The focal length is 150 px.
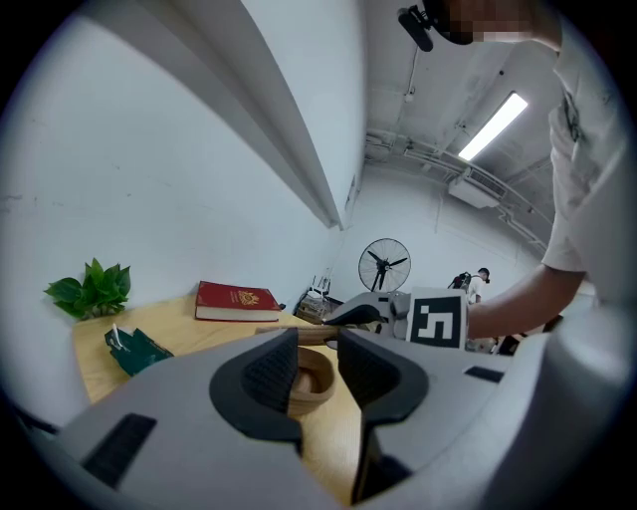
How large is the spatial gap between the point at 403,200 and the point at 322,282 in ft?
7.884

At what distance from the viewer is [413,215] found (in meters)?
2.808

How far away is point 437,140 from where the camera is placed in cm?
177.7

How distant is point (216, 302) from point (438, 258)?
12.033ft

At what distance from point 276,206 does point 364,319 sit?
0.777 m

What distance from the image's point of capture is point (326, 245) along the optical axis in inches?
102.70

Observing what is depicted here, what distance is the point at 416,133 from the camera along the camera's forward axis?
185.8cm

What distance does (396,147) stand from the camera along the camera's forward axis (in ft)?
7.329

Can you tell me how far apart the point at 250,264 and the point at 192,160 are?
556 millimetres

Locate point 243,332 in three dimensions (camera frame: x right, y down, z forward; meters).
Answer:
(-0.224, 0.231, 0.395)

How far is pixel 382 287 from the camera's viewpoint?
2144mm

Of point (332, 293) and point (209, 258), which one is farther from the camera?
point (332, 293)

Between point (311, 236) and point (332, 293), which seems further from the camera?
point (332, 293)

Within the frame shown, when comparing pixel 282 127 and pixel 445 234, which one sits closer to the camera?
pixel 282 127

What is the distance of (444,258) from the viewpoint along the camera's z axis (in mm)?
2660

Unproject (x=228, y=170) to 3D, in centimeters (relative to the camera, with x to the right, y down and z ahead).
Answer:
(-31.9, -30.2, 44.9)

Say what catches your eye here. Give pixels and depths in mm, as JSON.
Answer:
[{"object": "lid", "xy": [315, 336], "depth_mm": 218}, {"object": "box", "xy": [311, 377], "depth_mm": 302}]

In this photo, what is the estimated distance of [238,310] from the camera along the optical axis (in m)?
0.425
